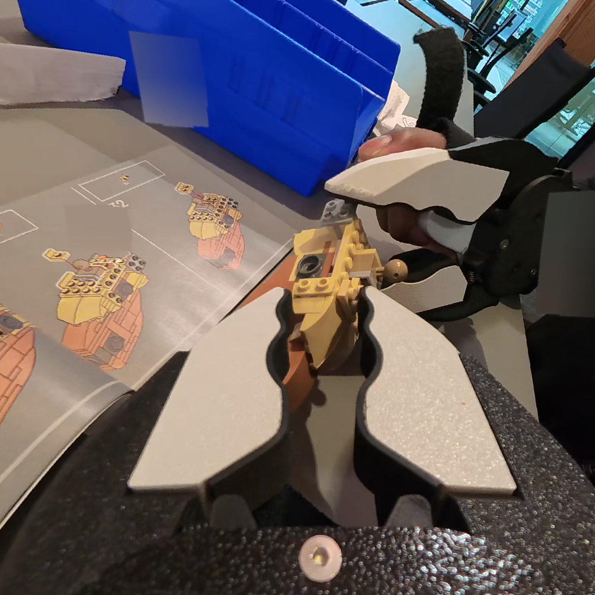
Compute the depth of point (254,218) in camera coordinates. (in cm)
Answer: 27.6 cm
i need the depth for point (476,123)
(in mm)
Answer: 1066 mm
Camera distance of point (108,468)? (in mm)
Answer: 66 mm
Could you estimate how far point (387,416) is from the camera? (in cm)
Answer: 7.2 cm
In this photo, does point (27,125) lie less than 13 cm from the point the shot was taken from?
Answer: no
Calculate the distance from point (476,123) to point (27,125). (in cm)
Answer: 117.2 cm
